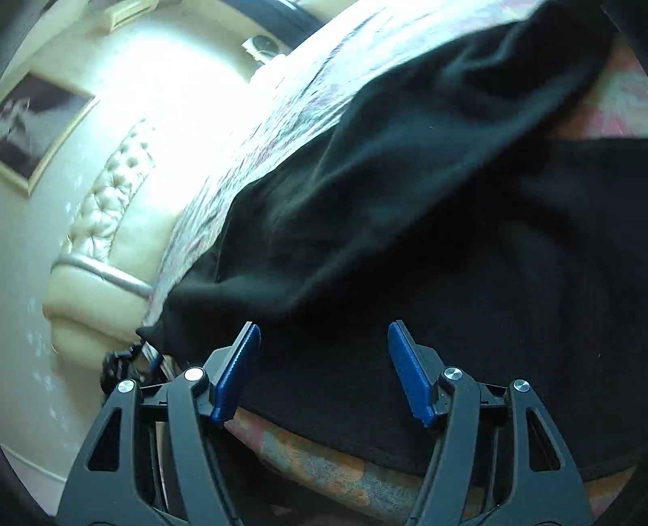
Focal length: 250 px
How far does the camera sit from point <482, 237>, in cm?
Answer:
About 9.7cm.
How far into the scene is point <256, 307>, counting from the camera, in cm?
Answer:
About 16.8cm.
What is the distance between the camera and point <423, 392>, in cm?
Answer:
About 6.6cm.
Along the viewing direction, how far away is point <470, 299>, in cm?
Answer:
About 9.2cm.
Estimate how far from the lens point <501, 341> is. (Unit: cm)
Answer:
About 7.5cm.
